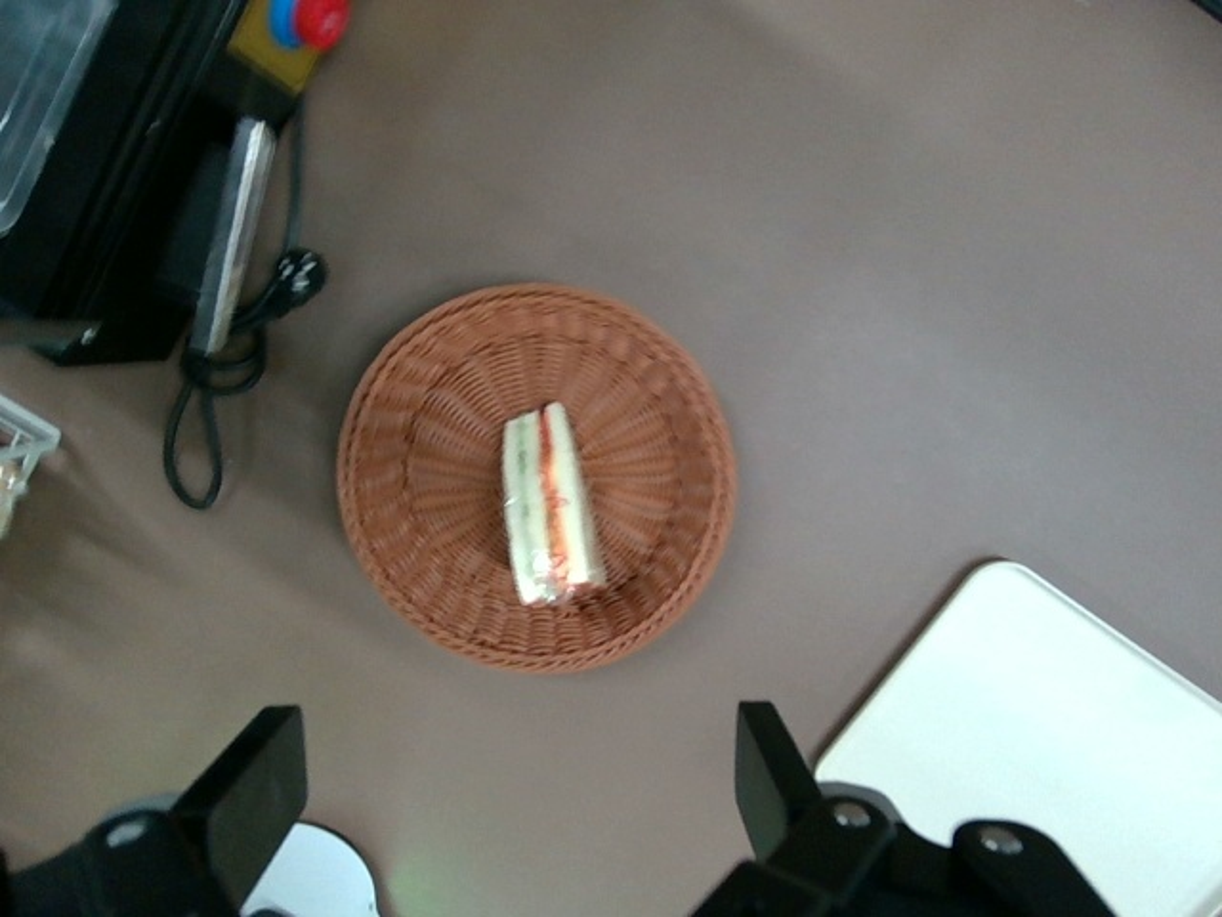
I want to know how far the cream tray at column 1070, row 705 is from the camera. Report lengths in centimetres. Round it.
Roughly 62 centimetres from the viewpoint.

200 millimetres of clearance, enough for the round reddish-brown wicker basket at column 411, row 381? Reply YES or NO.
NO.

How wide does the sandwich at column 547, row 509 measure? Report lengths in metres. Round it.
0.06 metres or so.

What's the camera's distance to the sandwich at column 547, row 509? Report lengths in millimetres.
Around 507 millimetres.

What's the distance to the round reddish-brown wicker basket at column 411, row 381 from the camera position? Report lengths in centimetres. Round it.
Approximately 55 centimetres.

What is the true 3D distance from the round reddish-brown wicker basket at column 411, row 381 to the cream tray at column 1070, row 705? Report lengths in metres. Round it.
That's roughly 0.60 metres.

